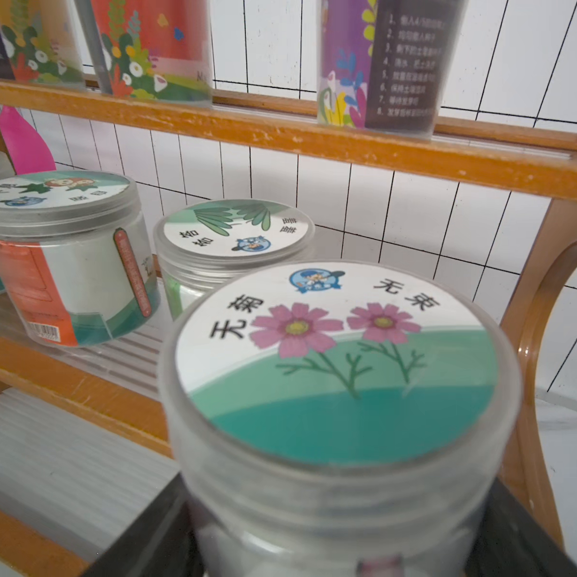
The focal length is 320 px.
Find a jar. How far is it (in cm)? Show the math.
Pixel: (218, 239)
Edges: (161, 271), (297, 209)
Apparent size = √((297 - 161)² + (271 - 209)²) = 149 px
Physical size ≈ 8.1 cm
Depth = focal length × physical size / apparent size = 320 × 8.1 / 149 = 17.4 cm
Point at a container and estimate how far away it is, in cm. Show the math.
Pixel: (340, 381)
Edges: (166, 418), (515, 418)
Apparent size = 515 - 166 = 349 px
Physical size ≈ 6.6 cm
Depth = focal length × physical size / apparent size = 320 × 6.6 / 349 = 6.1 cm
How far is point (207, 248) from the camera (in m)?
0.151
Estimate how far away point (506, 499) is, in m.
0.073
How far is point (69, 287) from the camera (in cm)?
19.1
